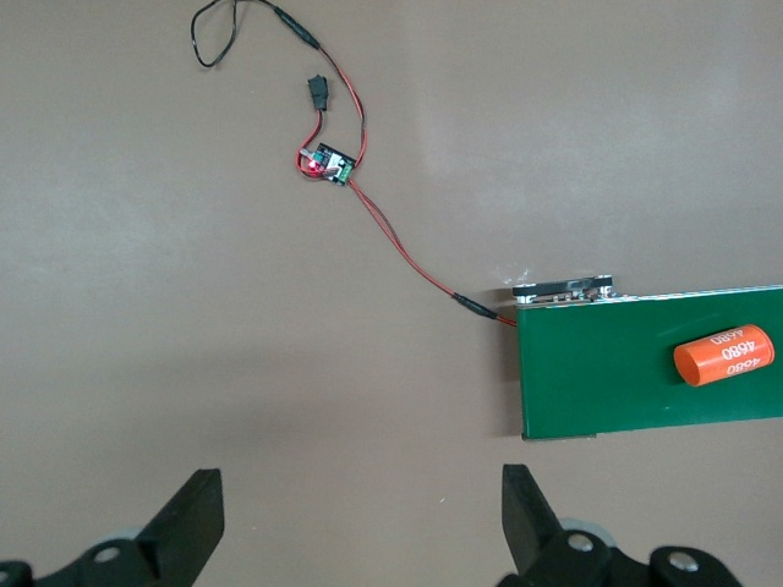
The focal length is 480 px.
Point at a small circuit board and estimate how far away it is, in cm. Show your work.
Location: (335, 164)
Opposite edges: (312, 155), (350, 174)
Span in the image = sqrt((350 - 312)^2 + (174 - 155)^2) = 42 px
Actual span: about 5.1 cm
Distance from the camera = focal length * actual span / span in the image = 480 * 5.1 / 42 = 58.3 cm
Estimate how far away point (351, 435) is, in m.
0.606
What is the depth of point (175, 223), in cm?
58.1
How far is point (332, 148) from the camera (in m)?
0.568
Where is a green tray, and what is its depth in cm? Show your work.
Location: (600, 373)
Opposite edges: (647, 296), (658, 426)
Span in the image = sqrt((658 - 647)^2 + (426 - 296)^2) = 130 px
Actual span: about 14.6 cm
Distance from the camera = focal length * actual span / span in the image = 480 * 14.6 / 130 = 53.9 cm
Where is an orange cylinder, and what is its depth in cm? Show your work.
Location: (743, 349)
Opposite edges: (718, 333), (730, 376)
Span in the image = sqrt((730 - 718)^2 + (376 - 333)^2) = 45 px
Actual span: about 4.7 cm
Distance from the camera = focal length * actual span / span in the image = 480 * 4.7 / 45 = 50.1 cm
